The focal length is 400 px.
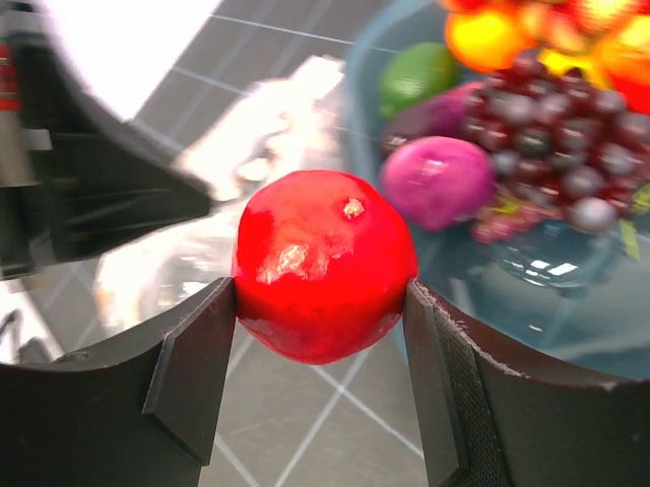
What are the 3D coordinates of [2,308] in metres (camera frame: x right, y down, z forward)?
(-0.474, 0.097, 0.576)

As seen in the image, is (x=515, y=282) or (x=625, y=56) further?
(x=515, y=282)

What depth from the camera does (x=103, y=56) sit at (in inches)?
23.97

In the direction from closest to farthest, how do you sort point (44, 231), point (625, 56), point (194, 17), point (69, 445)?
point (69, 445) < point (44, 231) < point (625, 56) < point (194, 17)

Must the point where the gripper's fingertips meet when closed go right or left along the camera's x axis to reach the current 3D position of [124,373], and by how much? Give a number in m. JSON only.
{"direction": "left", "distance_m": 0.031}

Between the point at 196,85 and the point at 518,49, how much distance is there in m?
0.45

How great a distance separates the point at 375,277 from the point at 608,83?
22.5 cm

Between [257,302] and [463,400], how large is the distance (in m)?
0.07

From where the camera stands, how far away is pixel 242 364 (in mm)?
377

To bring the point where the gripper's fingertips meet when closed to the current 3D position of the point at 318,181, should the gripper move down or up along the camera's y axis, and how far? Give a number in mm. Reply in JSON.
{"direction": "up", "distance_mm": 41}

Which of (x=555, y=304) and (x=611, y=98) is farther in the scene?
(x=555, y=304)

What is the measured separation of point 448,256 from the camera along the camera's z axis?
13.08 inches

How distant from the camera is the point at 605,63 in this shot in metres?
0.24

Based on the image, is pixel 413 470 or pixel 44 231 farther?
pixel 413 470

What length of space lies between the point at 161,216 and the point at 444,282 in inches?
8.75

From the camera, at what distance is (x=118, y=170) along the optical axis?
17.5 cm

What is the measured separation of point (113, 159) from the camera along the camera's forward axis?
0.557ft

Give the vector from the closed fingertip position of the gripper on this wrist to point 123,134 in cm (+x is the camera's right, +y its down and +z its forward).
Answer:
(-8.4, -6.4, 1.9)

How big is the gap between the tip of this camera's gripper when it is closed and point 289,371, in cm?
22.9

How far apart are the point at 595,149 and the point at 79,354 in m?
0.27

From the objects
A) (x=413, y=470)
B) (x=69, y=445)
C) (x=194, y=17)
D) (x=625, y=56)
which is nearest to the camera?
(x=69, y=445)

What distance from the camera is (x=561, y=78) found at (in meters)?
0.26

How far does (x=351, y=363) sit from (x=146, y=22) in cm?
62.4

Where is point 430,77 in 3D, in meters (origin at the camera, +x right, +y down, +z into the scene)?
(0.089, -0.143, 0.341)

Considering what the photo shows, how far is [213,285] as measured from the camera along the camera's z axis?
0.431ft

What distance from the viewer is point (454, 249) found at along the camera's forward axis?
332 millimetres

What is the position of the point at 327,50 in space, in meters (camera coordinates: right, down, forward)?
(0.001, -0.241, 0.493)
